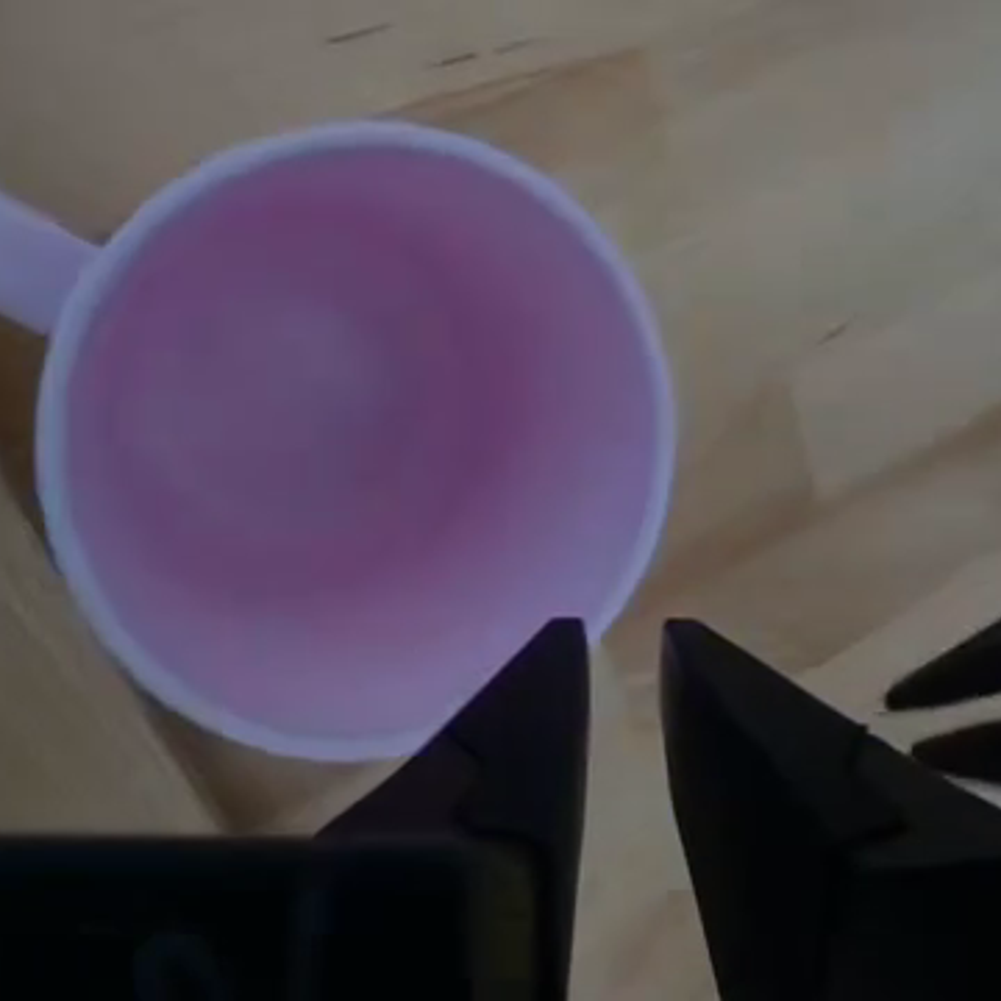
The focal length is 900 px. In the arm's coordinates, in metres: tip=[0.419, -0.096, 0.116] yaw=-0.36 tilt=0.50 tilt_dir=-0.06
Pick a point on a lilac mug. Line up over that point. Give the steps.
Lilac mug: at (351, 465)
Spot straight below the gripper: (382, 519)
Offset right in the picture ≈ -0.003 m
Offset up in the picture ≈ 0.010 m
Picture right, in the arm's axes = (cos(yaw), sin(yaw)) = (cos(-0.36), sin(-0.36)) = (0.936, -0.352)
Picture up, in the arm's axes = (-sin(yaw), cos(yaw)) = (0.352, 0.936)
Move = offset right · picture right + offset up · picture up = -0.003 · (0.936, -0.352) + 0.010 · (0.352, 0.936) = (0.001, 0.010) m
New position = tip + move = (0.419, -0.096) + (0.001, 0.010) = (0.420, -0.086) m
Distance to move = √(0.001² + 0.010²) = 0.010 m
Lined up before the move (within 0.02 m)? 0.010 < 0.02, so yes
